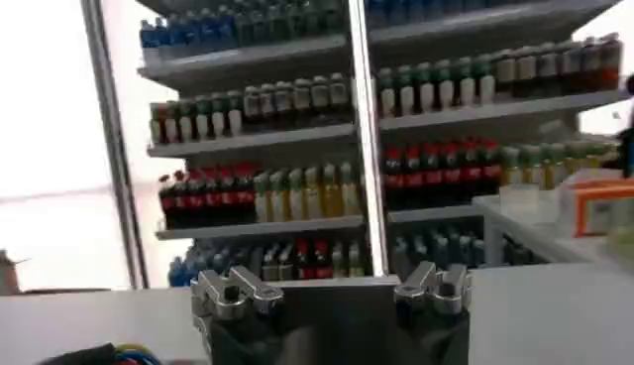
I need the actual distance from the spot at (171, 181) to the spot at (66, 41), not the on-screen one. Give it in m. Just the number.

1.48

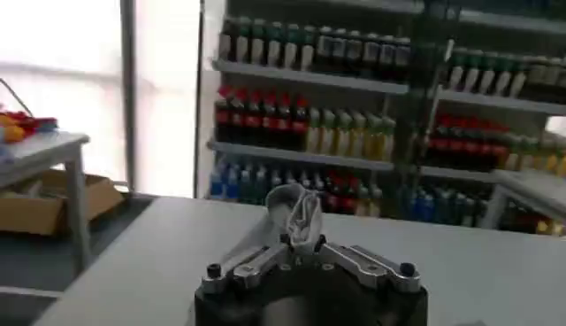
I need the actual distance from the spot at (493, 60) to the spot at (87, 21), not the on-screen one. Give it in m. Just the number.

2.25

